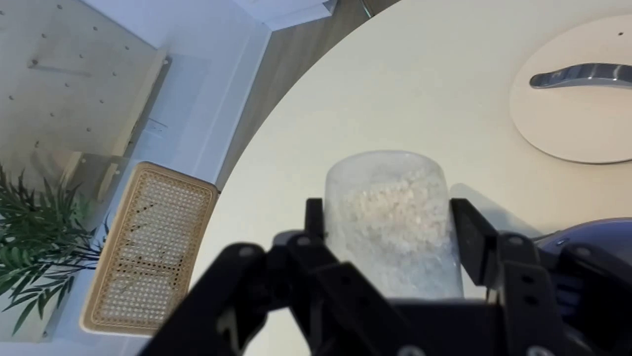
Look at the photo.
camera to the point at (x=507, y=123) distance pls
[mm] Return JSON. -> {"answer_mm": 513}
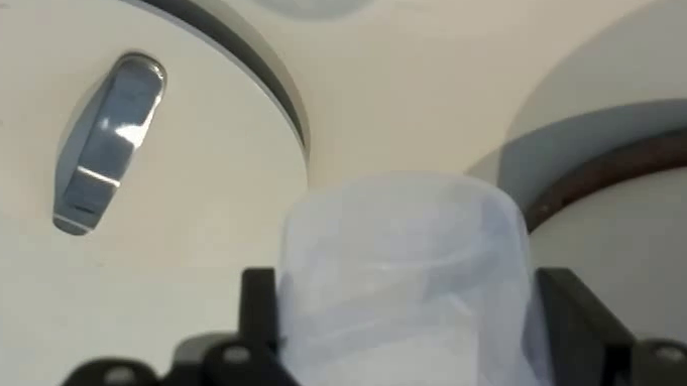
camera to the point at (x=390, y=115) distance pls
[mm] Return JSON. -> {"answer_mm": 331}
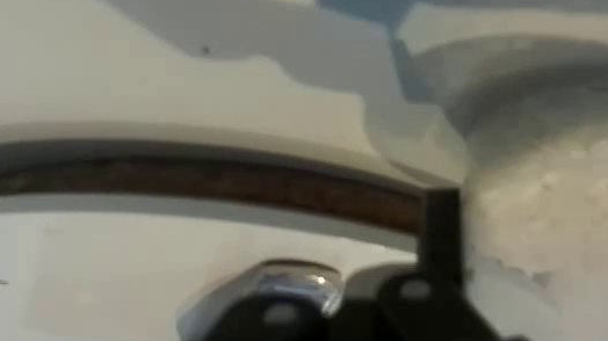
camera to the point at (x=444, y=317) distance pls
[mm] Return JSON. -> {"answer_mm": 114}
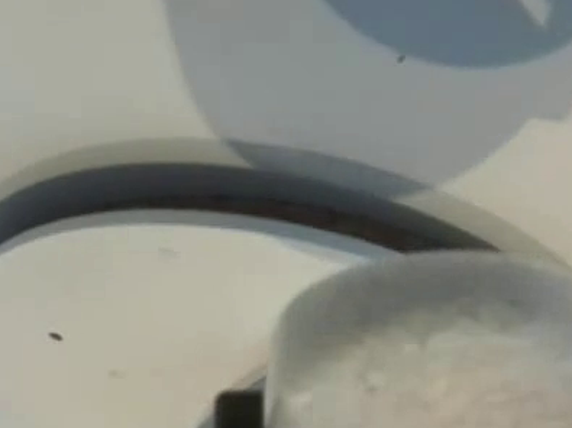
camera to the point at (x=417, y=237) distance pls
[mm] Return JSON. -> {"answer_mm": 253}
